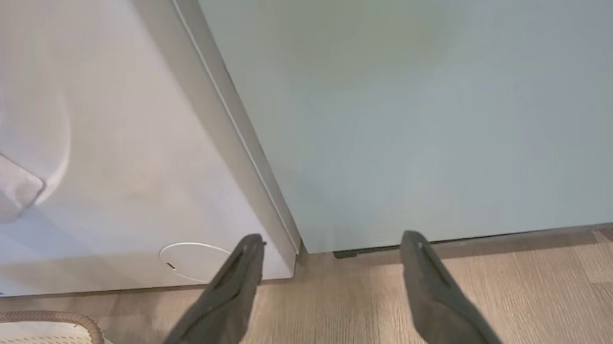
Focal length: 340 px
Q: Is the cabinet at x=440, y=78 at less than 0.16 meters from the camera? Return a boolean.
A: False
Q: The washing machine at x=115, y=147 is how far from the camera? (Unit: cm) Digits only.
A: 30.8
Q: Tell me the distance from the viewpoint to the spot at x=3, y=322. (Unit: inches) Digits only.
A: 15.9
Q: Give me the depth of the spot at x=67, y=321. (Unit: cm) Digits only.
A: 37.0
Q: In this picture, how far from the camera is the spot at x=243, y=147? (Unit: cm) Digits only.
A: 32.8
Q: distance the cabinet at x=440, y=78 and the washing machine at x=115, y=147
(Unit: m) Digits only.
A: 0.280
